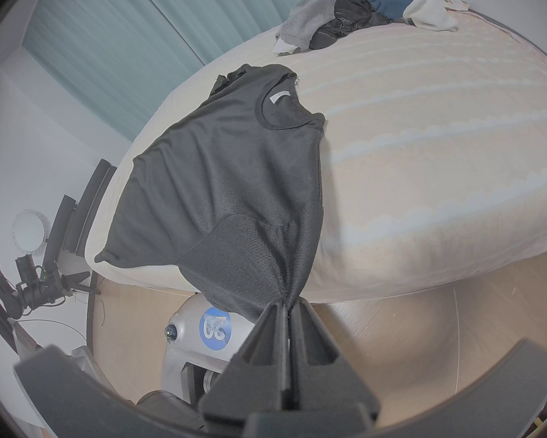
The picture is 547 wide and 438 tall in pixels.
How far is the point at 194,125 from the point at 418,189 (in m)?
0.389

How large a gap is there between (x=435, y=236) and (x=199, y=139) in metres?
0.346

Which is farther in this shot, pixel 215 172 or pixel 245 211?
pixel 215 172

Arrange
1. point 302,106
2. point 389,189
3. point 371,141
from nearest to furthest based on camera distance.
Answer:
point 389,189 < point 371,141 < point 302,106

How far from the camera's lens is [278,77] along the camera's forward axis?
25.7 cm

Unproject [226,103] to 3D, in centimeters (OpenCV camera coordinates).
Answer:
(-9.8, -22.9, 29.5)

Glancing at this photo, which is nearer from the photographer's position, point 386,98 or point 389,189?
point 389,189

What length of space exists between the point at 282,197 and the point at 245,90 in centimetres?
27.8

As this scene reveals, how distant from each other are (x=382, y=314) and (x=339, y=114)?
508 millimetres

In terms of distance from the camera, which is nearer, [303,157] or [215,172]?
[303,157]

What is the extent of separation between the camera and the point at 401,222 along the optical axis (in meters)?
0.108

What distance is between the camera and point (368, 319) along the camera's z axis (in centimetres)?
40.8

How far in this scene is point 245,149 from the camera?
0.673 feet

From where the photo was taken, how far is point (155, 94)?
1428mm

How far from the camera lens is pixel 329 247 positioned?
5.18 inches

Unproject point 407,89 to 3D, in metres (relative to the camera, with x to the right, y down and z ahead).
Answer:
(0.163, -0.158, 0.139)

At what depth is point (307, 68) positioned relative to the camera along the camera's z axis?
9.98 inches

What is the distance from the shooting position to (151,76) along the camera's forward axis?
1212 millimetres

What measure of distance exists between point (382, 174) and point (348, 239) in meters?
0.062

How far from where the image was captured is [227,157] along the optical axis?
0.215 metres

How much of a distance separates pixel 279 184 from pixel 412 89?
0.682ft

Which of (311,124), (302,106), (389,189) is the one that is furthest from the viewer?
(302,106)

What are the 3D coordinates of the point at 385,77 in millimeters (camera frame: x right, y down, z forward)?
(153, -194, 161)
